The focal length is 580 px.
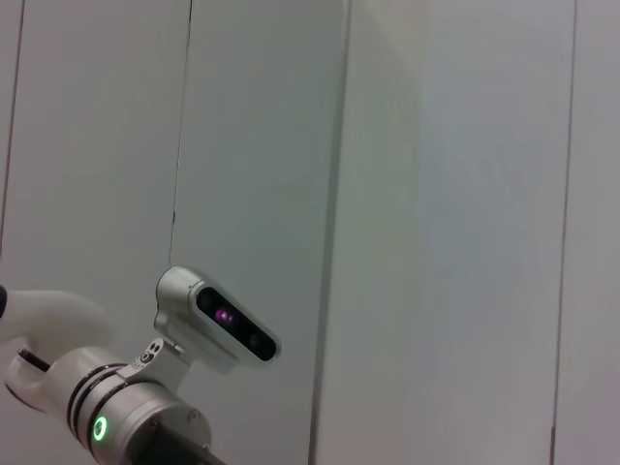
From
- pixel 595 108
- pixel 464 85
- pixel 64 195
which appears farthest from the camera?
pixel 64 195

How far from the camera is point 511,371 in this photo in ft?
2.210

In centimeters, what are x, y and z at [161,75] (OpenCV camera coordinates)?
(-35.2, -36.2, 133.9)

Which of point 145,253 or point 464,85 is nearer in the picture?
point 464,85

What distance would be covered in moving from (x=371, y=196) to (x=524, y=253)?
483mm

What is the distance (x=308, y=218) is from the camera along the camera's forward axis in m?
1.368

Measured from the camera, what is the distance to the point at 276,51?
136.9 cm

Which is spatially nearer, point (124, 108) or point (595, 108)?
point (595, 108)

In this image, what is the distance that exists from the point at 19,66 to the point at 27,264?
43.7 centimetres

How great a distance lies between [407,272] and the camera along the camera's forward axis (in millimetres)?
943

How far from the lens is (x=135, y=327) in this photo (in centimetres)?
133.3

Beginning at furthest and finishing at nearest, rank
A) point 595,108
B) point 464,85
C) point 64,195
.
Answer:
point 64,195, point 464,85, point 595,108

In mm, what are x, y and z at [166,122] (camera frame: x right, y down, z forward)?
(-341, -255, 1339)

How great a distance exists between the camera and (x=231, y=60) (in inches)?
53.46

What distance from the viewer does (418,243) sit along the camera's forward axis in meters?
0.913

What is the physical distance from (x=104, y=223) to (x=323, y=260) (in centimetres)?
50.0

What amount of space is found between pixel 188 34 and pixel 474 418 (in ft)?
3.416

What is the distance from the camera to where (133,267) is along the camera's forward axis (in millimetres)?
1331

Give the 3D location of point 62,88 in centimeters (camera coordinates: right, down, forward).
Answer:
(-56.3, -32.4, 131.3)

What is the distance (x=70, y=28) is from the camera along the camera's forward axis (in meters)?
1.316

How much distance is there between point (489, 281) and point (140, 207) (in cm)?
86.8

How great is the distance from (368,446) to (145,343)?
57.6cm
